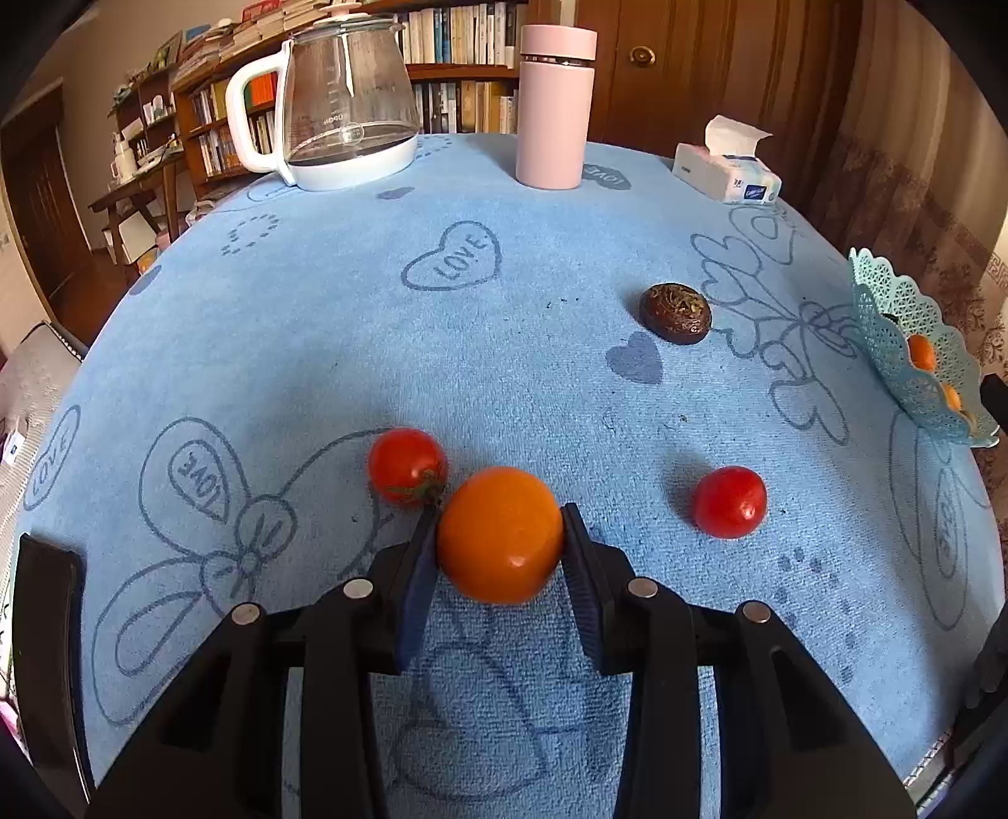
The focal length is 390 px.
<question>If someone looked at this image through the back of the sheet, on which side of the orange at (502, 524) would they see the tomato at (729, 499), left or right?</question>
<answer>left</answer>
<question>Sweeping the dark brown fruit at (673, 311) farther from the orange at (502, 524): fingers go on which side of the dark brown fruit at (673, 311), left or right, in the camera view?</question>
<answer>left</answer>
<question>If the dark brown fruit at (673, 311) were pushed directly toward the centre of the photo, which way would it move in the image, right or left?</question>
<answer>left</answer>
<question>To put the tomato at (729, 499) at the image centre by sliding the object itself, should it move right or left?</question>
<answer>left</answer>
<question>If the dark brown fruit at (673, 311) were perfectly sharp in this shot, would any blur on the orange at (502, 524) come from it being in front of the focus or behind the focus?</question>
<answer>in front of the focus</answer>
